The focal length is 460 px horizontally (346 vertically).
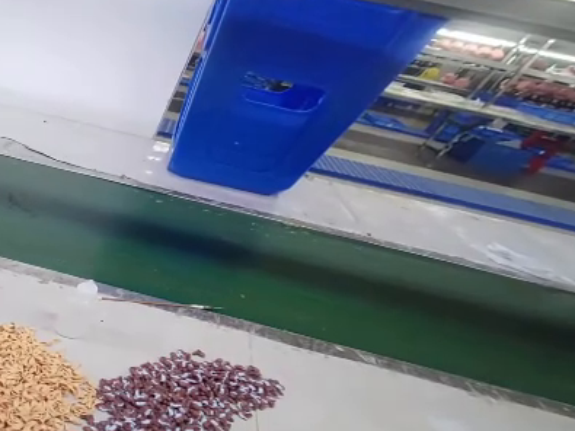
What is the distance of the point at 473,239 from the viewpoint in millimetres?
1319

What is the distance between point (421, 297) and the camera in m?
0.88

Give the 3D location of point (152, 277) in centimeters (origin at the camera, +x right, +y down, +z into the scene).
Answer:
(-16.1, 10.5, 59.9)

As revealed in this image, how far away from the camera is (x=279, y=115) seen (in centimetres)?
98.6

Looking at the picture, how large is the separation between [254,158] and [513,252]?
0.65 meters

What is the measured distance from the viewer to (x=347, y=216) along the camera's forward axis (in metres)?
1.14

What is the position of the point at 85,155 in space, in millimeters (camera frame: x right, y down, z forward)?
(-399, -179, 935)

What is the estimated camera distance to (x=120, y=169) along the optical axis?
0.92 meters

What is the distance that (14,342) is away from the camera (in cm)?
36.1

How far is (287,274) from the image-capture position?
0.77m

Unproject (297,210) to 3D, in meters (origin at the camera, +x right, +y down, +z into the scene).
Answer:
(0.016, -0.013, 1.074)

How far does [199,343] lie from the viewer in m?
0.51

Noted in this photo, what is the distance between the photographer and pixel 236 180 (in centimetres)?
105.5

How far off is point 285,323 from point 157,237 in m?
0.25
